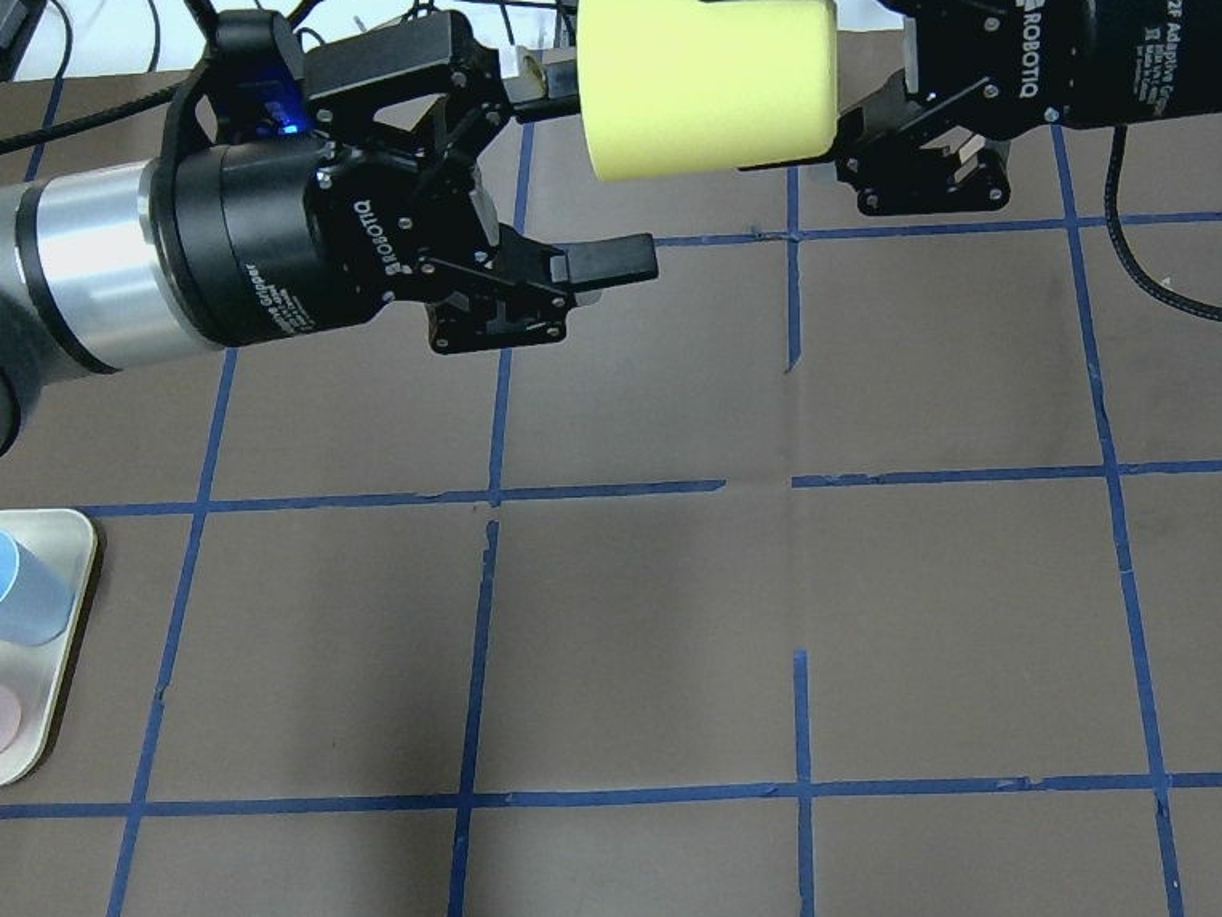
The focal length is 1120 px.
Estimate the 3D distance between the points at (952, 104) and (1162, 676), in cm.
53.3
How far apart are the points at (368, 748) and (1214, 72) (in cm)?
70.3
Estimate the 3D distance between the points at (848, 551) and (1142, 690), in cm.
23.6
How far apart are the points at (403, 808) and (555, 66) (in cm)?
58.3
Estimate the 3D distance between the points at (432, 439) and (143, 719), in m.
0.298
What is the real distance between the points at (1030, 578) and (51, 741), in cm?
73.8
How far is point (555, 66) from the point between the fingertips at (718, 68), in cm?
5.8
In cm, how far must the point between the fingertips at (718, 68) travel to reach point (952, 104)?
8.5
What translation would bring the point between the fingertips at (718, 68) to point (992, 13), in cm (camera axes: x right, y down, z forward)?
9.1, -0.3, -3.8
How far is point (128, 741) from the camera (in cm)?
82.8
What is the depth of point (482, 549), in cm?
87.1
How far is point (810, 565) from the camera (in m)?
0.856
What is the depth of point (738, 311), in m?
0.953
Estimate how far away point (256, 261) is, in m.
0.405
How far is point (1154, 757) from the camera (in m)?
0.779
